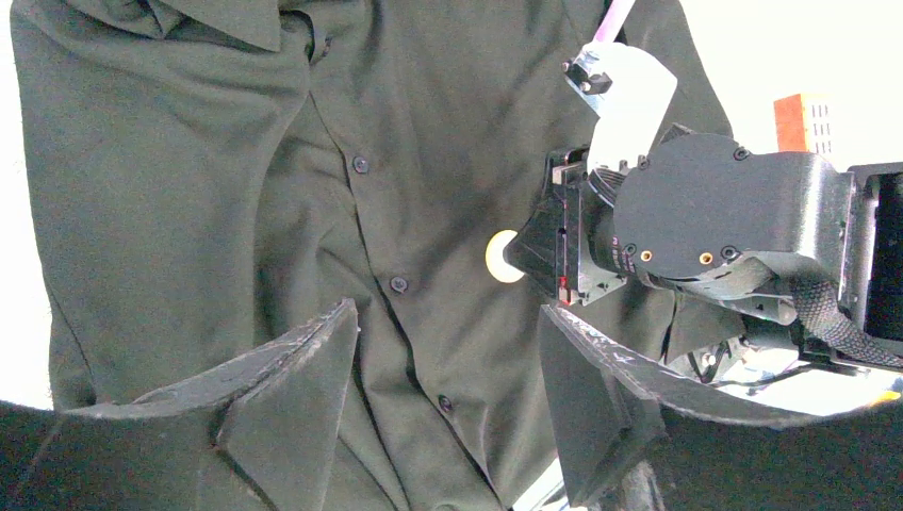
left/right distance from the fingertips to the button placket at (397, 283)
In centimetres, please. left: 4
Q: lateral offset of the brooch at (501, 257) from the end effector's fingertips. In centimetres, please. right: 4
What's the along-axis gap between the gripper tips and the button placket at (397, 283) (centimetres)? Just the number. 12
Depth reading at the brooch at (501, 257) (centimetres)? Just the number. 38
